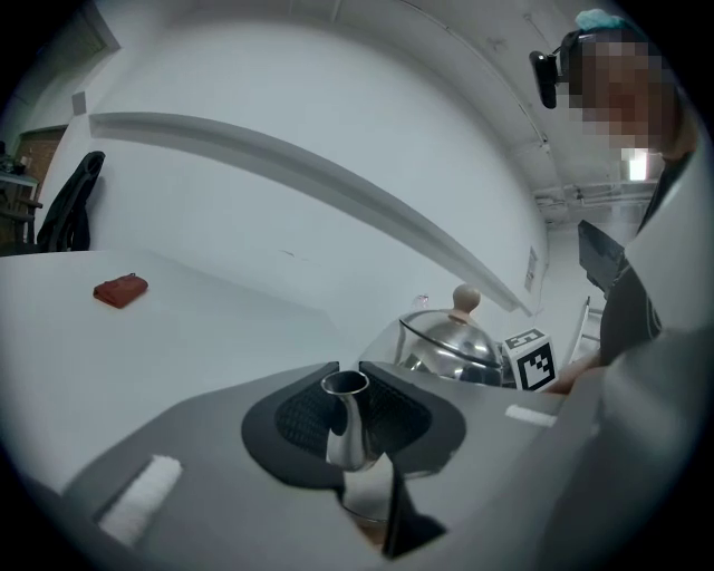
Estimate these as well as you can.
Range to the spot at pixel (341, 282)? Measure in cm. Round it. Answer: Approx. 96 cm.
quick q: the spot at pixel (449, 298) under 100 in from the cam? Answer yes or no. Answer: Yes.
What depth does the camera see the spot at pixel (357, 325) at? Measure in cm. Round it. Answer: Approx. 103 cm.
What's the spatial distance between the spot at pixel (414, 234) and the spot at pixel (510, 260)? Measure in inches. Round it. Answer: Approx. 48 in.
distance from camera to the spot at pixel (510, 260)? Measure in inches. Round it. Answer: Approx. 53 in.
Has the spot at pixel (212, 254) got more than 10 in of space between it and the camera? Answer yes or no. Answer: Yes.
